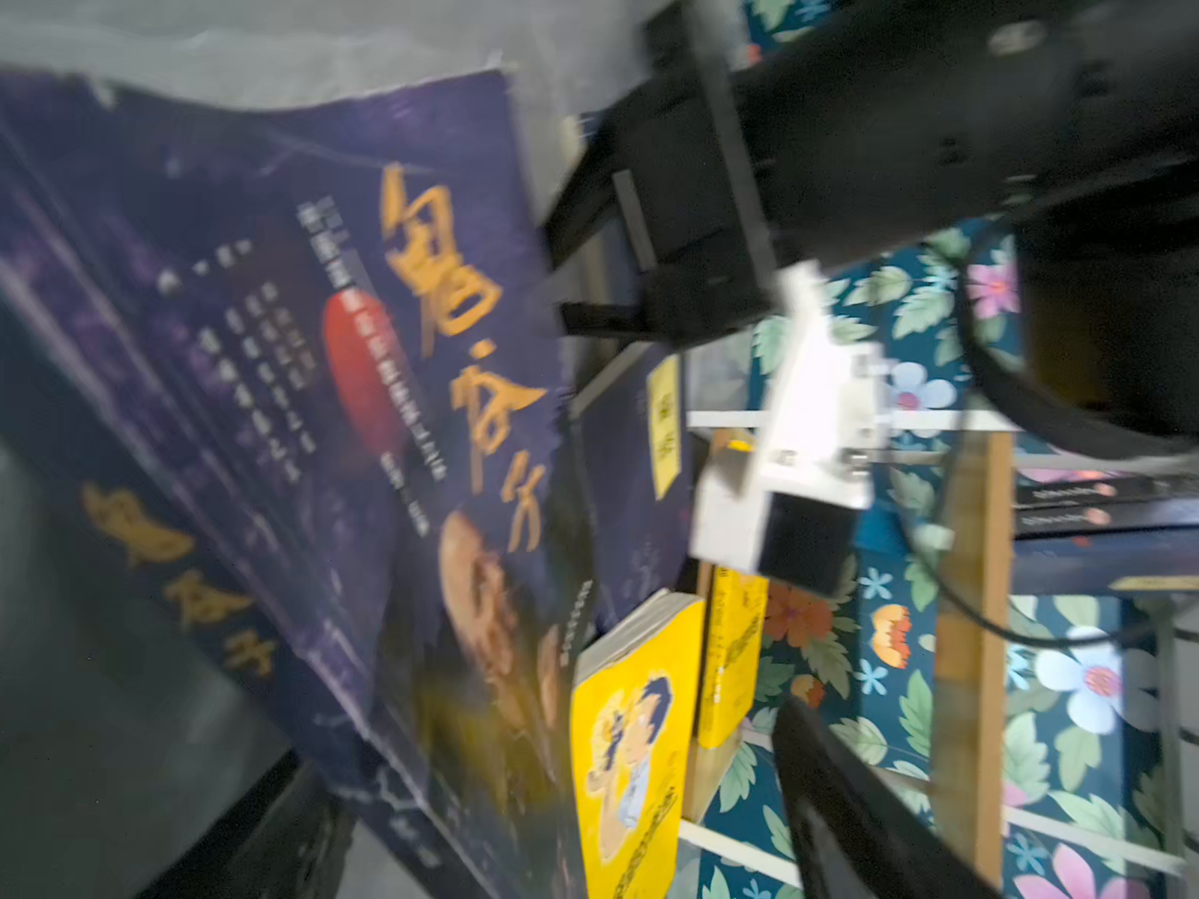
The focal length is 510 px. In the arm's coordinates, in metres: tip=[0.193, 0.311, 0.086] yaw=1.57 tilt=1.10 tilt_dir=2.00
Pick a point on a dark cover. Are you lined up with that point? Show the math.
Dark cover: pixel (234, 310)
Where the gripper would land, going straight down: (295, 627)
Offset right in the image ≈ -0.034 m
Offset up in the image ≈ 0.069 m
Image right, in the arm's axes = (cos(yaw), sin(yaw)) = (cos(1.57), sin(1.57)) = (0.001, 1.000)
Image up, in the arm's axes = (-sin(yaw), cos(yaw)) = (-1.000, 0.001)
Move = offset right × image right + offset up × image up = -0.034 × (0.001, 1.000) + 0.069 × (-1.000, 0.001) = (-0.069, -0.034) m
Target = tip + move = (0.193, 0.311) + (-0.069, -0.034) = (0.124, 0.277) m
Distance to move = √((-0.069)² + (-0.034)²) = 0.077 m
Lined up (within 0.02 m)? 0.077 ≥ 0.02, so no
